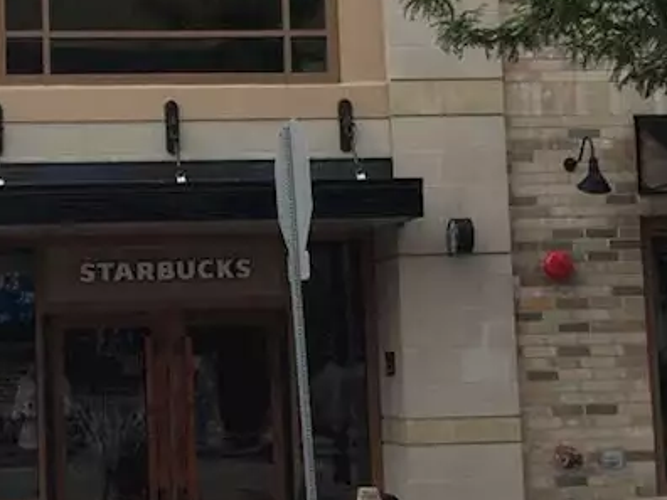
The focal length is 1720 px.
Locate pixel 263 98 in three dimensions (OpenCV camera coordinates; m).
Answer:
(-0.59, -1.28, 14.44)

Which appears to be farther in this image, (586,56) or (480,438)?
(480,438)

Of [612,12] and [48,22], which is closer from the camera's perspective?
[612,12]

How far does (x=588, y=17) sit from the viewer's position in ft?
36.9

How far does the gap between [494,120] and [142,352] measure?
143 inches

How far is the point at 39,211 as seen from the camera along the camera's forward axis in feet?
43.1

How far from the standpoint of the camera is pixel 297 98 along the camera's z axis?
14.5 meters

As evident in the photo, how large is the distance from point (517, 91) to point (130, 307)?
12.6ft

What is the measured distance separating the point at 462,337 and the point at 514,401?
70cm

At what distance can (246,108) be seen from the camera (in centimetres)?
1438

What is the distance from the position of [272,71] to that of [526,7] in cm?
283

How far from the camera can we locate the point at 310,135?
48.2ft

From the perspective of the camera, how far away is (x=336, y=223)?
14.3m

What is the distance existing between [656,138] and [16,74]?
547cm

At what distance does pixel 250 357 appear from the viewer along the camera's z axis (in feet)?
49.9

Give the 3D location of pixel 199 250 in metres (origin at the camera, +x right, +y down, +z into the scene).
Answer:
(-1.16, 0.00, 14.81)

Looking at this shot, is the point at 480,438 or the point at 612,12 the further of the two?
the point at 480,438

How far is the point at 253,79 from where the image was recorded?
14.6 metres

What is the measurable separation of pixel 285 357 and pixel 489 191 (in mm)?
2298

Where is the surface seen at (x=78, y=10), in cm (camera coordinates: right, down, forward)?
(-216, -203, 1436)

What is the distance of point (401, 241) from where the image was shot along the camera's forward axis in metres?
14.7
